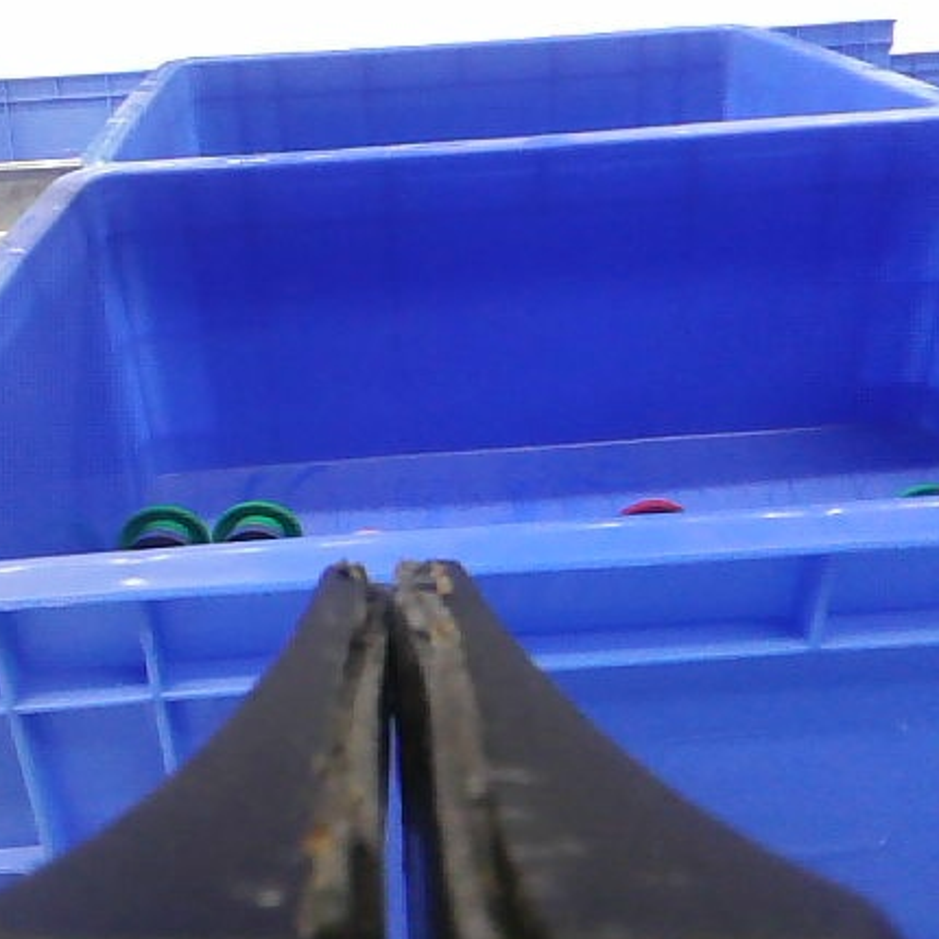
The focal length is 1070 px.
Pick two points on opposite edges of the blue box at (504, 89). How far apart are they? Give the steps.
Physical span ≈ 42.4 cm
Opposite edges: (118, 113), (866, 67)
Span in pixels = √((866 - 118)² + (113 - 67)²) = 749 px
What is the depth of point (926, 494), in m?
0.429
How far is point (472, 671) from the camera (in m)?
0.091
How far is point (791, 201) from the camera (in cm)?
50.0
